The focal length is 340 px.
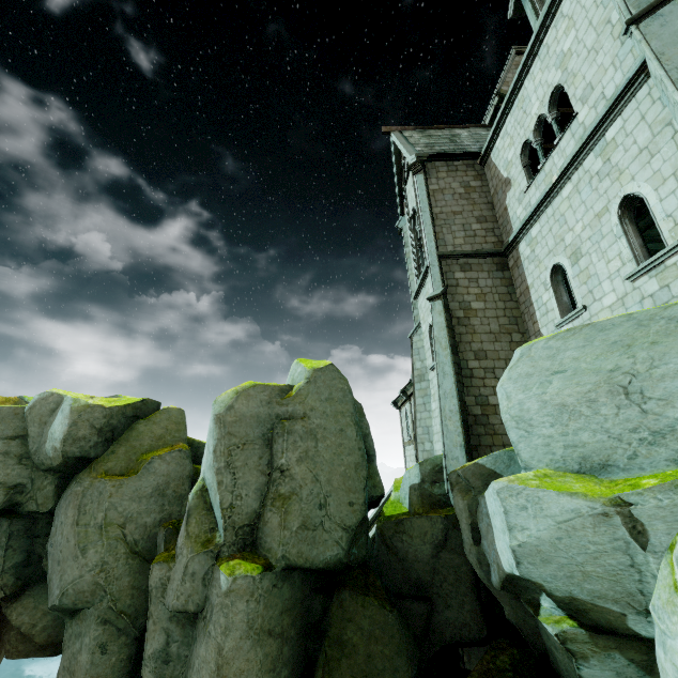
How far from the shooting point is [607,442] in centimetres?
606

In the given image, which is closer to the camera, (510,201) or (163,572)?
(163,572)

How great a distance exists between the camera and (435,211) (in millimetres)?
15671

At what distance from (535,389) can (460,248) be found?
918 cm

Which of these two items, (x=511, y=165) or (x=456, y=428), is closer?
(x=456, y=428)

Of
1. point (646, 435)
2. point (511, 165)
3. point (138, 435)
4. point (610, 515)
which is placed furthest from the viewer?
point (511, 165)

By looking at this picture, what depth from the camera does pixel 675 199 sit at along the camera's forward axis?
24.4 feet

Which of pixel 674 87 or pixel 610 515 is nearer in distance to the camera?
pixel 610 515

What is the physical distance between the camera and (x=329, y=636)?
7480mm

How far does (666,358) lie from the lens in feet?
19.6

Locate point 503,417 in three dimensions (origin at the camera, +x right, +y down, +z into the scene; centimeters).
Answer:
(374, 179, 781)

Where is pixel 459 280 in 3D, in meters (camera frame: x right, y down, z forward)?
(5.04, -2.44, 14.36)

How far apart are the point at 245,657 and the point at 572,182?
1466cm

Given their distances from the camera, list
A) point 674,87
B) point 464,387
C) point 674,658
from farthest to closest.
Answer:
point 464,387 → point 674,87 → point 674,658

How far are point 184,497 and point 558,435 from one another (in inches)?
387

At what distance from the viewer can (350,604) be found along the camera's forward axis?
791 centimetres

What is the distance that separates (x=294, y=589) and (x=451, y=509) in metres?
5.50

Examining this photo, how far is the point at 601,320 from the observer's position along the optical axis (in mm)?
7378

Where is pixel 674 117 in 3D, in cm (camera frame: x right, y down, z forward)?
(716, -474, 733)

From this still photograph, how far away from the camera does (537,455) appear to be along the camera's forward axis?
6.90 m

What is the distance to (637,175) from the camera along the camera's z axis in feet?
27.3

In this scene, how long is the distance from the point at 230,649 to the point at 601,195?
1387 cm

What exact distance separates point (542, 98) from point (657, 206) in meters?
6.63
